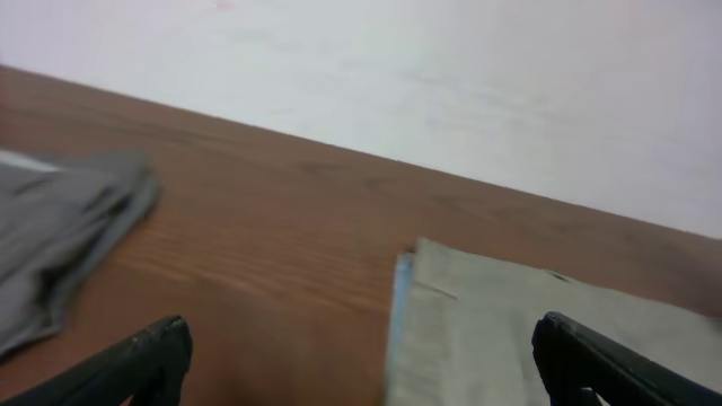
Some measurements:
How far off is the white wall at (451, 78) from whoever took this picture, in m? 0.558 m
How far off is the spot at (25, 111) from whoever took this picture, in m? 0.468 m
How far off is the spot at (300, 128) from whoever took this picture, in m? 0.605 m
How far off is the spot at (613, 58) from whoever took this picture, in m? 0.541 m
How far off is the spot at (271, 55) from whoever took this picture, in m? 0.545 m
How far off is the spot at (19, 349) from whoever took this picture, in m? 0.230 m
